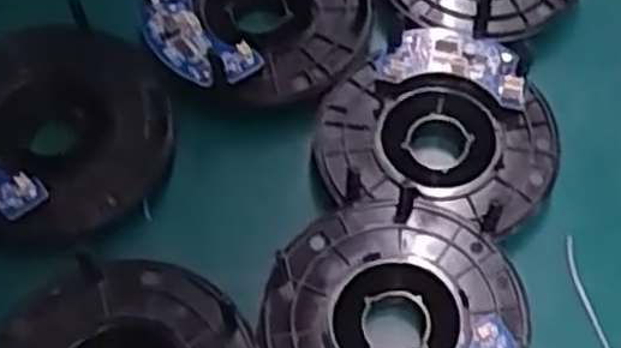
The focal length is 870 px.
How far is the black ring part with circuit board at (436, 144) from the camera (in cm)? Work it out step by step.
Opposite edges: (312, 137), (559, 137)
Actual size: about 10.7 cm
Size in the image = 559 - 312 = 247 px
Distance = focal length * actual size / size in the image = 870 * 10.7 / 247 = 37.7 cm
